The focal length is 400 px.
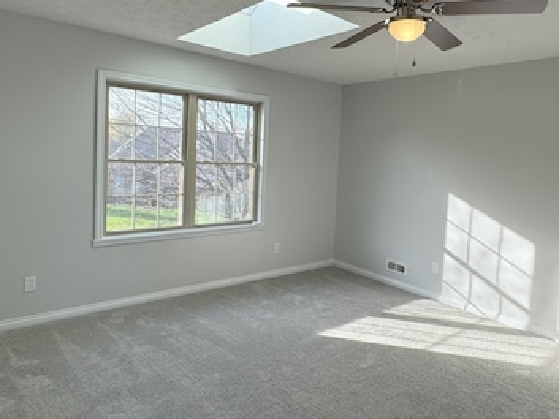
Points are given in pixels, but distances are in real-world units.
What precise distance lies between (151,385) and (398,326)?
2117 millimetres

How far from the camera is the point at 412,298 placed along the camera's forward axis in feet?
14.6

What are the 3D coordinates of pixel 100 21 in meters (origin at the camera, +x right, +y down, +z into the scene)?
(-1.42, -1.53, 3.28)

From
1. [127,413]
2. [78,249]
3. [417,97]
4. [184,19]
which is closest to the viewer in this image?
[127,413]

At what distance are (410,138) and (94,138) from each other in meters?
3.28

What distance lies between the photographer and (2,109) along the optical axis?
10.7ft

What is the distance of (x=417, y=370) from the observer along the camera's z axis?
2912mm

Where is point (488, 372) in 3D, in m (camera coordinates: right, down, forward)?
(1.53, 1.17, 2.91)

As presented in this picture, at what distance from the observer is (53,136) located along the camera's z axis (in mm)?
3510

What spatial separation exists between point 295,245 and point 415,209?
5.21 feet

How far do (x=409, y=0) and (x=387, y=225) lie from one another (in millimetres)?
3283

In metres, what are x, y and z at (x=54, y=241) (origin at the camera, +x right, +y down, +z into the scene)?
(-1.87, 0.24, 3.64)

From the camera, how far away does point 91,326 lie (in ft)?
11.8

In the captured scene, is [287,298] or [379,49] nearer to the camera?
[379,49]

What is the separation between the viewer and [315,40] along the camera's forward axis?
3330 millimetres

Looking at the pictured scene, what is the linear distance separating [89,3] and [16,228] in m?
1.86

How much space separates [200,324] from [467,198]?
9.42ft

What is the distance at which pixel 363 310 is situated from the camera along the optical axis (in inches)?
159

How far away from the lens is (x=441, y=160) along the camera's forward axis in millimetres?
4250

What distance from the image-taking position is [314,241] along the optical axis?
5.41m

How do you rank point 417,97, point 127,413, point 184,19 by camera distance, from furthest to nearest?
point 417,97 → point 184,19 → point 127,413

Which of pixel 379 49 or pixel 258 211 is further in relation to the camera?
pixel 258 211

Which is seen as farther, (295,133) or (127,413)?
(295,133)
